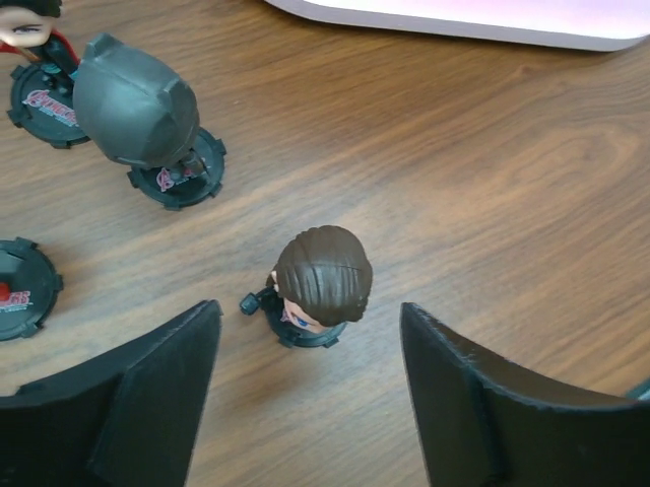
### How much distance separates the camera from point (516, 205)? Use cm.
29.1 cm

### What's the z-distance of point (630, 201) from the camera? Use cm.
31.5 cm

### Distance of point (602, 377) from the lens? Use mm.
283 mm

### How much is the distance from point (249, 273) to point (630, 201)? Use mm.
304 mm

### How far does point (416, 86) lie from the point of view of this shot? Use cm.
28.9 cm

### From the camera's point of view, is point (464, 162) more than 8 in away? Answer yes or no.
yes

